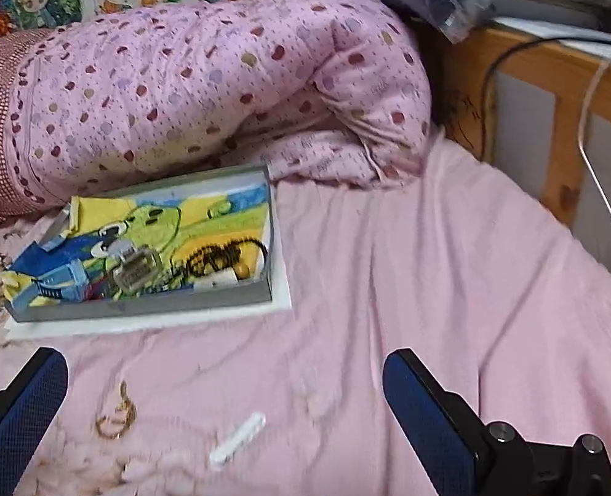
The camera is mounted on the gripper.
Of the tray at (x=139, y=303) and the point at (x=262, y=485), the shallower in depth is the point at (x=262, y=485).
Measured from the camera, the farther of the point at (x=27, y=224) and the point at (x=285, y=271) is the point at (x=27, y=224).
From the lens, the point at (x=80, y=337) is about 36 cm away.
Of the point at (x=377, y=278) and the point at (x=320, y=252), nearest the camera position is the point at (x=377, y=278).
